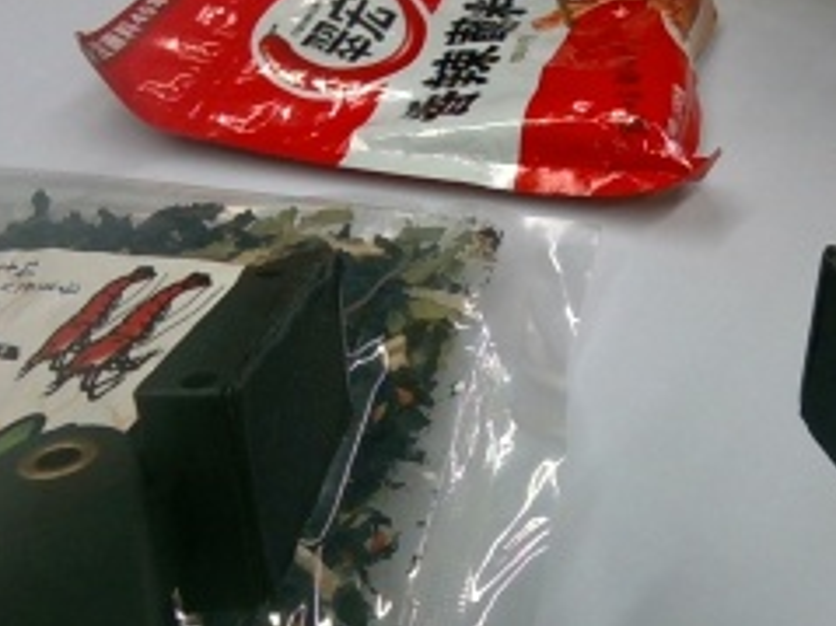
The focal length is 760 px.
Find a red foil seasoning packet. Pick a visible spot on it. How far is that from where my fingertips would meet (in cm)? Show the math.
Where the fingertips would meet: at (565, 303), depth ≈ 10.8 cm
Red foil seasoning packet: at (327, 43), depth ≈ 28.9 cm
Forward = object depth − fingertip depth = 28.9 − 10.8 = 18.1 cm
Right of the fingertips ≈ -8.3 cm
Down from the fingertips ≈ -10.7 cm
Distance = √(forward² + right² + down²) = √(18.1² + (-8.3)² + (-10.7)²) = 22.6 cm
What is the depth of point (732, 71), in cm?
30.4
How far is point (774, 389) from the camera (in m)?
0.200
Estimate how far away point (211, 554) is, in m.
0.078
